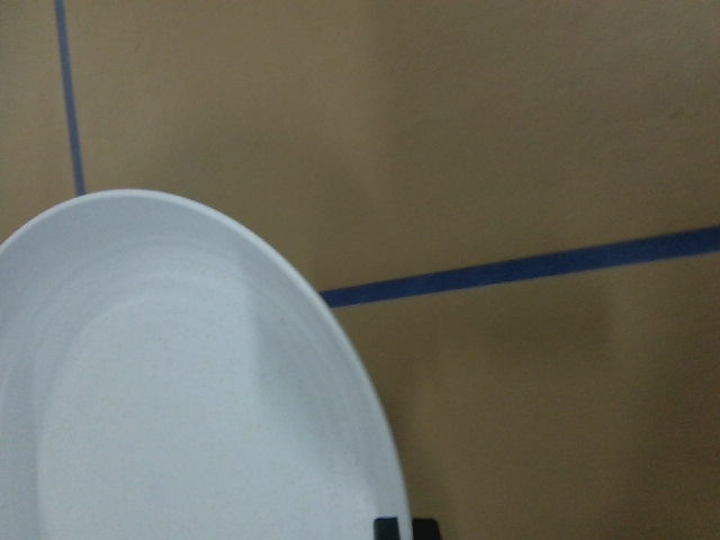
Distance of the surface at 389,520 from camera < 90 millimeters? No
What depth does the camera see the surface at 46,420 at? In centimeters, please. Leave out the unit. 21.5
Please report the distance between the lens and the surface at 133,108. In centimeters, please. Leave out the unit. 35.0
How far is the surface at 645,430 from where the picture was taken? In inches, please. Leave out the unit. 8.5
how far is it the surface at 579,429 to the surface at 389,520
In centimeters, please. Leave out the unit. 11.0
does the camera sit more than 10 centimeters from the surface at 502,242 Yes
